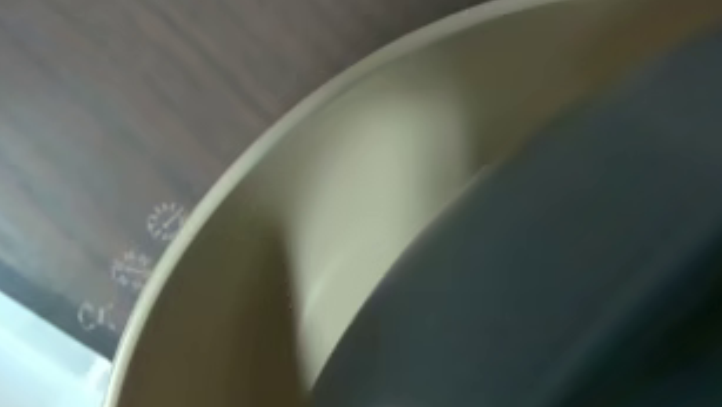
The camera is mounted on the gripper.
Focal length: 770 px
Operator: How far does the camera sit from point (196, 149)?
Robot: 0.177m.
Operator: Please verify whether the lens is less than 0.2m from point (194, 15).
Robot: Yes.
Operator: How far does point (219, 64) lie from the point of view of this shot?
Robot: 0.174m.
Operator: Please report the distance between the lens and point (295, 92).
Robot: 0.178m.
Operator: Estimate the distance that separates point (3, 375) and point (196, 149).
Robot: 0.076m.
Operator: How far does the camera sit from point (3, 375)?
Robot: 0.180m.
